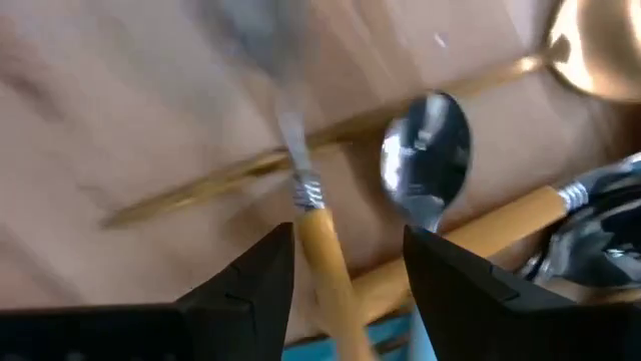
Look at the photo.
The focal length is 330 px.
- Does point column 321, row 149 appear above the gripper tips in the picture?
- yes
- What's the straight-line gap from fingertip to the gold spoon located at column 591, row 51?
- 0.101 m
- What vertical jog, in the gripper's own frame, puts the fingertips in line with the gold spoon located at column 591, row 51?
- up 0.058 m
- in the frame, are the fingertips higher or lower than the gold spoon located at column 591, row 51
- lower
